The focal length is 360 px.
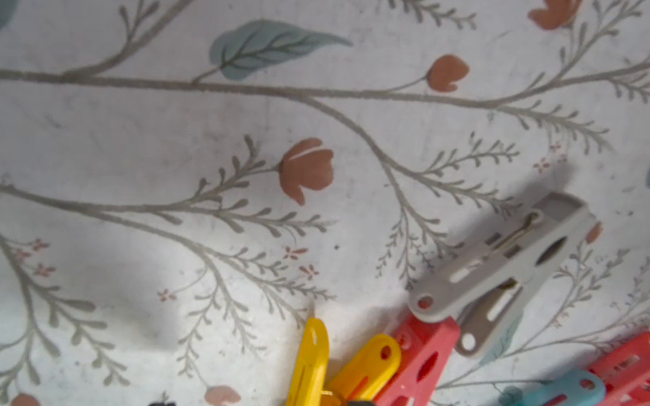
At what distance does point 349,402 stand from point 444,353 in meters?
0.042

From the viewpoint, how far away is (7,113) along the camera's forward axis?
0.070 metres

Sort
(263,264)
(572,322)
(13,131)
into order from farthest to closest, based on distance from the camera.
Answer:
1. (572,322)
2. (263,264)
3. (13,131)

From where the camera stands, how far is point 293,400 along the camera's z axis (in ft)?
0.378

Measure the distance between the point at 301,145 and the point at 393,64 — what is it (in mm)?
30

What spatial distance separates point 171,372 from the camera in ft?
0.349

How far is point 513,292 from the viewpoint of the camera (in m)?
0.121

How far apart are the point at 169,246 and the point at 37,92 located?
4.5 cm

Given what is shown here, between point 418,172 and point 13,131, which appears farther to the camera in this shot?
point 418,172

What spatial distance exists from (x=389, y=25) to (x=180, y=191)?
0.212 ft

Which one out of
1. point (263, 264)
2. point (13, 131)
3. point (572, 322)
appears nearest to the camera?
point (13, 131)

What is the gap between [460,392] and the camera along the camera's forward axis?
15.5 cm

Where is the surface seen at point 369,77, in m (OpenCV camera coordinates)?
(0.010, -0.030, 0.096)

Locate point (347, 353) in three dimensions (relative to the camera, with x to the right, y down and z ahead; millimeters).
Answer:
(7, 49, 127)

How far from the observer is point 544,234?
0.113 m

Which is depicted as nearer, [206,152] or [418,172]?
[206,152]

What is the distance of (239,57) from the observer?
0.083m

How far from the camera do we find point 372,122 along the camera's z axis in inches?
3.95

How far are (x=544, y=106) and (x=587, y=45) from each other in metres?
0.018

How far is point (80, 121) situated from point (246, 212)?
44mm

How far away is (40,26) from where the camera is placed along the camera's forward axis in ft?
0.221

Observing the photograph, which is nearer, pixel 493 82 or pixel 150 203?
pixel 150 203

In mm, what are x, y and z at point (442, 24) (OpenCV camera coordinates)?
(28, -41, 97)
